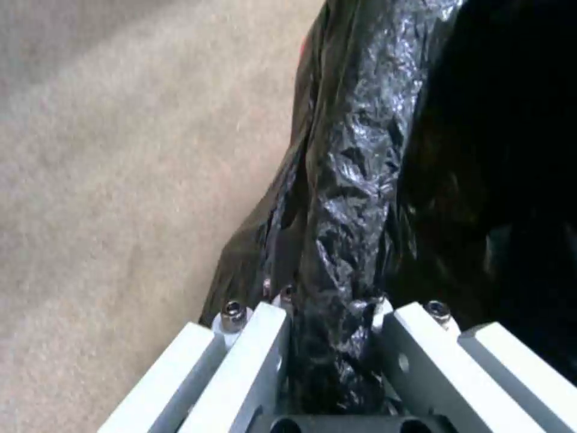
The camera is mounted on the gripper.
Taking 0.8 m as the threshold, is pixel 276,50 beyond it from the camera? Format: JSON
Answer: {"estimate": false}
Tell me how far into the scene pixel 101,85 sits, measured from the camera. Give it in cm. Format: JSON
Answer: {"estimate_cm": 36.3}
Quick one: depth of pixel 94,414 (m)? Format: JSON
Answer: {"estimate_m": 0.279}
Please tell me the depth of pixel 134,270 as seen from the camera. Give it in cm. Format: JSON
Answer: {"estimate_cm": 32.3}
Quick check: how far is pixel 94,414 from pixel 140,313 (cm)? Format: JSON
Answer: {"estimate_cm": 7.9}
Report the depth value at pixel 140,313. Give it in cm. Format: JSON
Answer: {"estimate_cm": 31.6}
